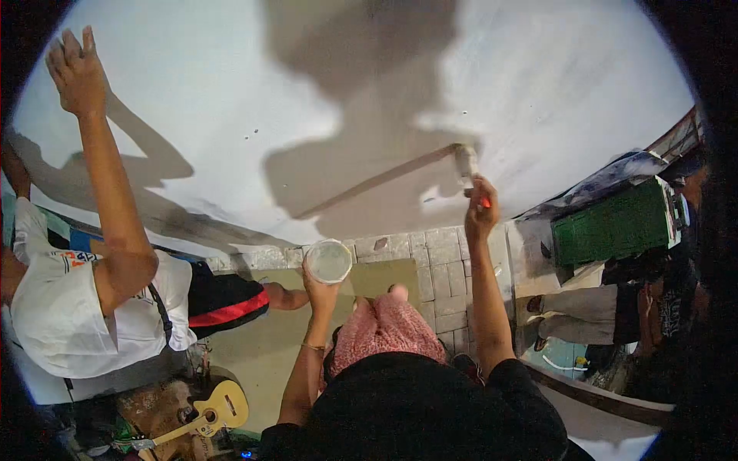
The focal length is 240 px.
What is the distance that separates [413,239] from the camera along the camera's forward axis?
4.592 feet

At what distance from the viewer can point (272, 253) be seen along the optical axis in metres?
1.446

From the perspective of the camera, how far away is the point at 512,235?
146.7cm

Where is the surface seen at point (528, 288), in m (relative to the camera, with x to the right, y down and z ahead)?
(1.304, 0.420, 1.392)

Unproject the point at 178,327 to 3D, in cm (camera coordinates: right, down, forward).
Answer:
(-43.8, 23.4, 42.8)

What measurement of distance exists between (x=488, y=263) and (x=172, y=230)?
1357 millimetres

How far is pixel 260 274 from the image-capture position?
1448mm

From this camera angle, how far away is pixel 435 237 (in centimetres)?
140.2

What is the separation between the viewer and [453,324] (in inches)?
51.67

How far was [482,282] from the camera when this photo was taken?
1.285 ft

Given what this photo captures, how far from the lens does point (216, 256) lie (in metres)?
1.471

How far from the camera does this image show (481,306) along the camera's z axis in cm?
38.6

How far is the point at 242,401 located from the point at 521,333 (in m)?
2.062

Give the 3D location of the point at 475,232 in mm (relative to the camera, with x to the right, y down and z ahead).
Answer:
(225, -2, 403)

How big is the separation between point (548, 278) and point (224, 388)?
2483 mm

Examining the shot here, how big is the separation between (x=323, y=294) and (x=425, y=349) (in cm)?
25.1
